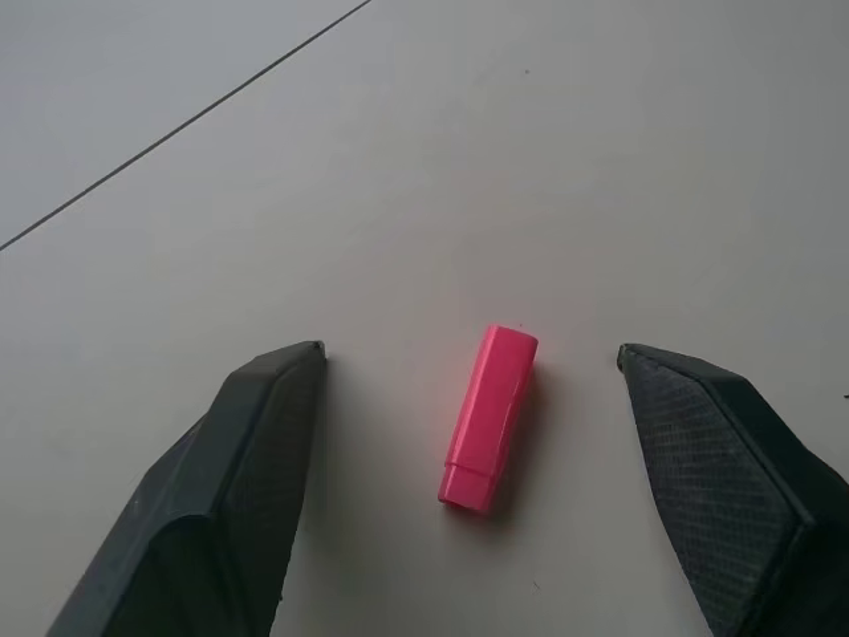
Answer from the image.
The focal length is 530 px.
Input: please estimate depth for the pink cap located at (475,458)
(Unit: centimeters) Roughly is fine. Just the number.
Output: 9
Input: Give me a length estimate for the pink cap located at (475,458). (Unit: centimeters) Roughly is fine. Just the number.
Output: 3
